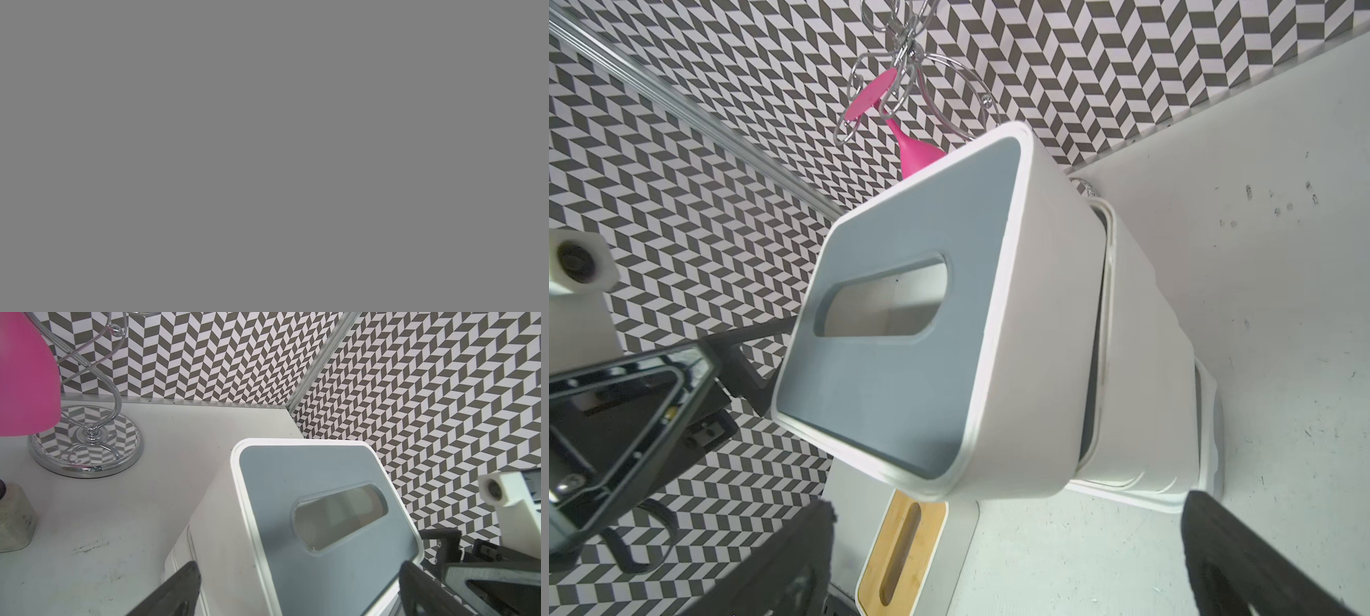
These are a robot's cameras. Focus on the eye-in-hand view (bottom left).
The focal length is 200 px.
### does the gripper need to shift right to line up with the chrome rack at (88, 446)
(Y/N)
N.

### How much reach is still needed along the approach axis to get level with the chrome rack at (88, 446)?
0.262 m.

